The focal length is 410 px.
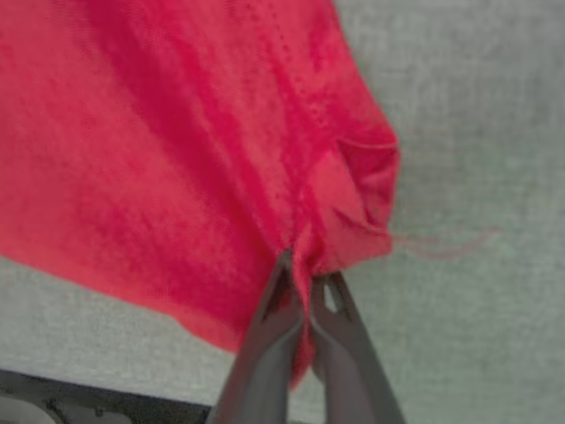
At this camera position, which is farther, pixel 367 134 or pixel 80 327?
pixel 80 327

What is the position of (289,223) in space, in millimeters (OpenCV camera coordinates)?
(2, 3, 110)

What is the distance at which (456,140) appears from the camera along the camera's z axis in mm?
101

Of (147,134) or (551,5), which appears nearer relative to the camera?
(551,5)

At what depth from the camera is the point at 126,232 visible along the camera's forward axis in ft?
0.393

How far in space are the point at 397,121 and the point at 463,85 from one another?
1.7 centimetres

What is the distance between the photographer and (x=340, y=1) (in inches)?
3.86

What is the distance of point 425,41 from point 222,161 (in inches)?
2.34

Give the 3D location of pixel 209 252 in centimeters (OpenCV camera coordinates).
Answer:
(-2.1, 1.2, 11.8)

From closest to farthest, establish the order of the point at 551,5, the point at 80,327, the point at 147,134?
the point at 551,5 → the point at 147,134 → the point at 80,327

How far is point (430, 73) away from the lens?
0.098 meters

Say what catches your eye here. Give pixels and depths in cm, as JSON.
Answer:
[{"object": "garment", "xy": [104, 109], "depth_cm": 11.5}]

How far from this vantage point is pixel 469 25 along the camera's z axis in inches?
3.74

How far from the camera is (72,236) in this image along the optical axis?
0.395 feet

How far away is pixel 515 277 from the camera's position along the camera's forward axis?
0.353ft

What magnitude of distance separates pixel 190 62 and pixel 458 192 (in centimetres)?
7.7

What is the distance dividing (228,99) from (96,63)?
0.038 meters

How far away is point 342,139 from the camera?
100mm
